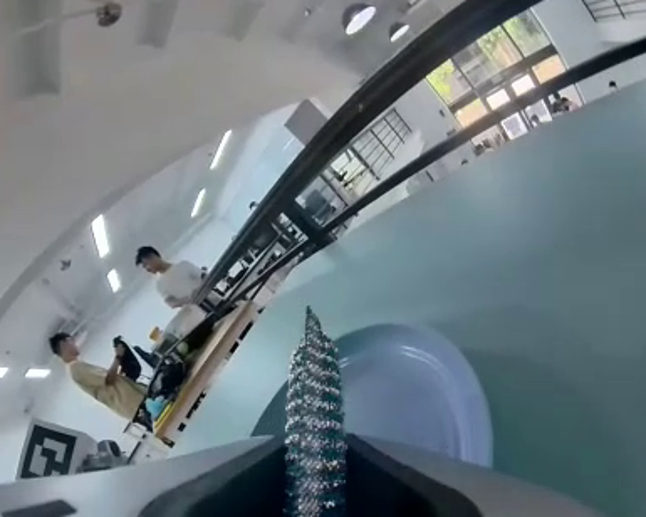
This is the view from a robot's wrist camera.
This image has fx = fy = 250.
<question>How far would I have to move to get from the plate @ [406, 386] to the scrubber @ [314, 472] in a straight line? Give it in centimeters. Answer in JSON.</question>
<answer>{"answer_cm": 14.0}</answer>
<question>At what distance from the camera does the spot at [353, 494] appear? Give it in centimeters. Answer in JSON.</question>
<answer>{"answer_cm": 6.7}</answer>
<question>Is the scrubber @ [314, 472] more distant from the camera than 14 cm? Answer in JSON.</question>
<answer>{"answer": false}</answer>
<question>How far apart, point to point, are the spot at [287, 175] and the spot at [519, 334]? Give it in centimeters. Answer in JSON.</question>
<answer>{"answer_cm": 80.6}</answer>
<question>Report the depth value at the spot at [287, 175]. Give it in centimeters. Answer in JSON.</question>
<answer>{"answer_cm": 84.4}</answer>
